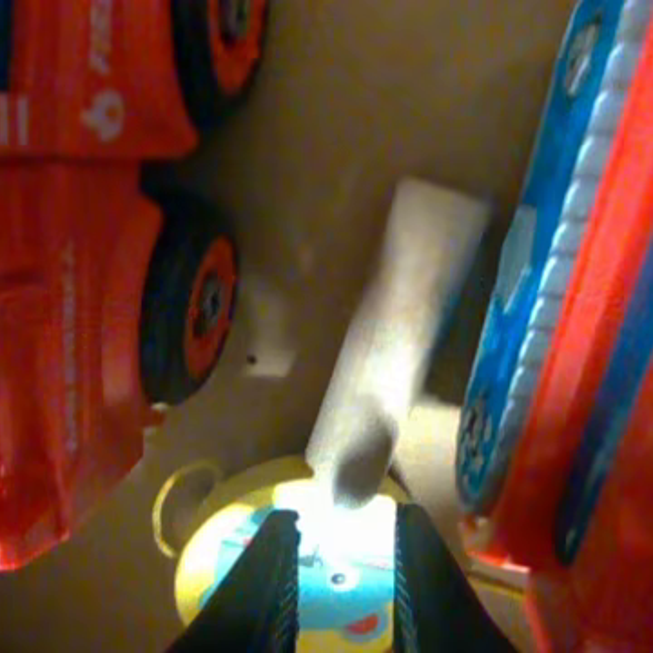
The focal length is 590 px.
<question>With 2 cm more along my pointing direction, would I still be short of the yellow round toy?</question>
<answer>Nope.</answer>
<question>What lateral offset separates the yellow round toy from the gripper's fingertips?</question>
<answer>From here, 0.4 cm to the right.</answer>
